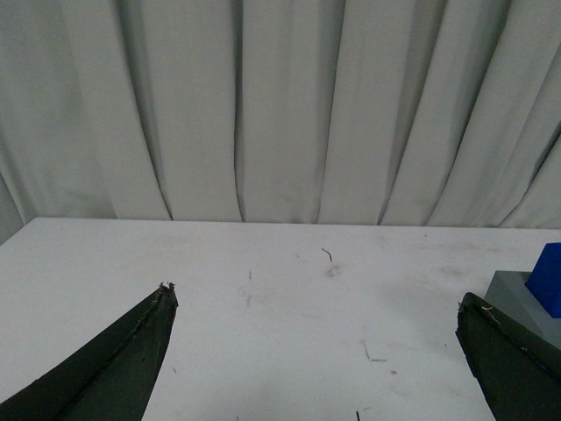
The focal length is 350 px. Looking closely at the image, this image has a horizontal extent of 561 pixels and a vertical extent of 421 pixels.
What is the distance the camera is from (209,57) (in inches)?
17.40

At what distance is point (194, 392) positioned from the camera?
0.348 meters

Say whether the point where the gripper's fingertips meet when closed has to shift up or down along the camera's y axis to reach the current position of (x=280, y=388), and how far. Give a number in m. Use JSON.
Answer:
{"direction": "down", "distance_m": 0.156}

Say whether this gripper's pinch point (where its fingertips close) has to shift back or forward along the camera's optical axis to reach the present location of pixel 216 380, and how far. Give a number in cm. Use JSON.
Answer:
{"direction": "forward", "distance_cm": 25.9}

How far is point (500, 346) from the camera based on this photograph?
0.267 ft

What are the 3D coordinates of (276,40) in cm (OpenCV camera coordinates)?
(-0.4, -21.5, 42.9)

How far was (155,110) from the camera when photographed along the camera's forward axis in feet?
1.605

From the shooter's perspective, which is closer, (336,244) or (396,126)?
(396,126)

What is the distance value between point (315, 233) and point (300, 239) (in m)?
0.031

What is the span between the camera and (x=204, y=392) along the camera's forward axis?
349 millimetres

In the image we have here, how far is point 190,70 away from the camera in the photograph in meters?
0.452

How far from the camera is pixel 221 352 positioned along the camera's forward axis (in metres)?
0.390

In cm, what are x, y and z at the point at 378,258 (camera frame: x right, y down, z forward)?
(15.3, 6.6, 54.5)

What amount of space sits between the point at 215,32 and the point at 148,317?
42.7 cm

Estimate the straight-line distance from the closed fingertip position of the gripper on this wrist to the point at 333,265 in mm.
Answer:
433

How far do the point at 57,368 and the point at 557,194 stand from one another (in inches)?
28.50

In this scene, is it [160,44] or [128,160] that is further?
[128,160]

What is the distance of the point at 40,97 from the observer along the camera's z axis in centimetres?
48.6

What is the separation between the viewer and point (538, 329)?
30.4 cm

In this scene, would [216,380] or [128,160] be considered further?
[128,160]

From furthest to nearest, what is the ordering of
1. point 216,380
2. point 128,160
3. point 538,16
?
point 128,160 > point 538,16 > point 216,380

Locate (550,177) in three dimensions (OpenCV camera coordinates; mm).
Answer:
(436, -61, 557)

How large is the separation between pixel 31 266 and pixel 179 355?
0.293 m

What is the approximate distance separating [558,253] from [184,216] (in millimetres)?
516

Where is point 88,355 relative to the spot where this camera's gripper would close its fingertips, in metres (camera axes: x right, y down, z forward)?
(-0.048, 0.007, -0.031)

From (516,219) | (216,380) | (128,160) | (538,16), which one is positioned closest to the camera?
(216,380)

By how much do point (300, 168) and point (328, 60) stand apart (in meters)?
0.159
